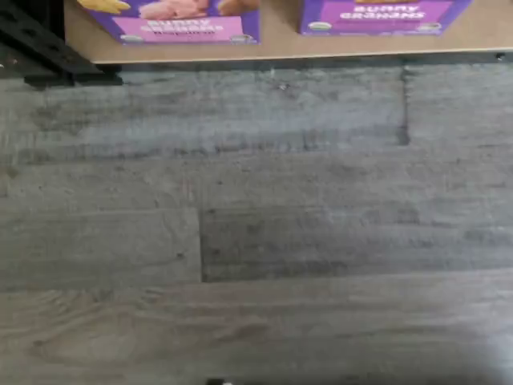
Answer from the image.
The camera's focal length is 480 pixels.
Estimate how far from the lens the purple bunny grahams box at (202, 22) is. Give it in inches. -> ~16.0 in
